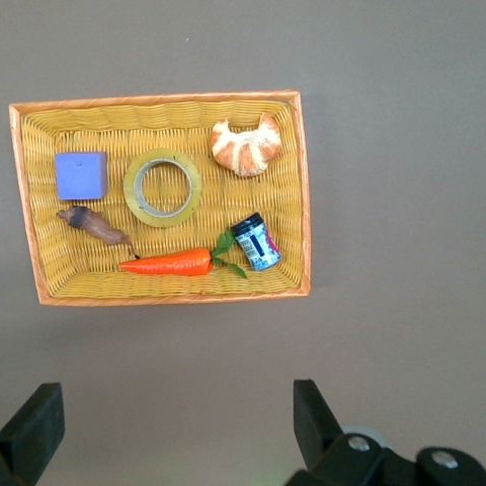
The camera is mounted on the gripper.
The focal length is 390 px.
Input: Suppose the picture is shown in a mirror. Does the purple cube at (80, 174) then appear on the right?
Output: yes
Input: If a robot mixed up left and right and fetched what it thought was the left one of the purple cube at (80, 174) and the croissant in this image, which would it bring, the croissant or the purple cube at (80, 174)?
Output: the croissant
